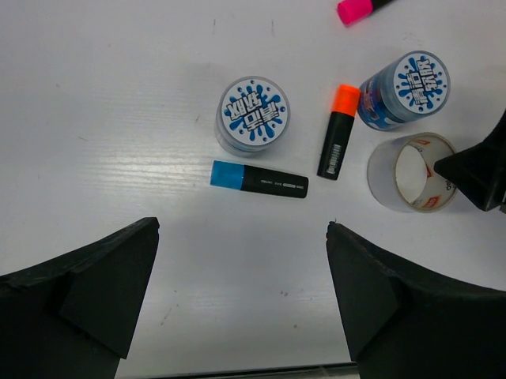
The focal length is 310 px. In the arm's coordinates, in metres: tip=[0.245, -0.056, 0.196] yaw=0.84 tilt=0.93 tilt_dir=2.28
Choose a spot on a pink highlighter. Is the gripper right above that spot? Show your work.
Pink highlighter: at (352, 11)
Going straight down, the gripper lands at: (217, 214)
Offset right in the image ≈ 0.145 m
Offset up in the image ≈ 0.228 m
Image right, in the arm's axes = (cos(yaw), sin(yaw)) = (cos(0.84), sin(0.84)) = (0.667, 0.745)
Image up, in the arm's axes = (-sin(yaw), cos(yaw)) = (-0.745, 0.667)
Move = offset right · image right + offset up · image up = 0.145 · (0.667, 0.745) + 0.228 · (-0.745, 0.667) = (-0.073, 0.260) m
Target = tip + move = (0.245, -0.056) + (-0.073, 0.260) = (0.172, 0.204) m
Length of the move = √((-0.073)² + 0.260²) = 0.270 m
Lined up (within 0.02 m)? 0.270 ≥ 0.02, so no
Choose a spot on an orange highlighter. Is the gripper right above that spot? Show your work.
Orange highlighter: at (346, 99)
Going straight down, the gripper lands at: (217, 214)
Offset right in the image ≈ 0.138 m
Offset up in the image ≈ 0.128 m
Image right, in the arm's axes = (cos(yaw), sin(yaw)) = (cos(0.84), sin(0.84)) = (0.667, 0.745)
Image up, in the arm's axes = (-sin(yaw), cos(yaw)) = (-0.745, 0.667)
Move = offset right · image right + offset up · image up = 0.138 · (0.667, 0.745) + 0.128 · (-0.745, 0.667) = (-0.003, 0.188) m
Target = tip + move = (0.245, -0.056) + (-0.003, 0.188) = (0.242, 0.132) m
Length of the move = √((-0.003)² + 0.188²) = 0.188 m
Lined up (within 0.02 m)? 0.188 ≥ 0.02, so no
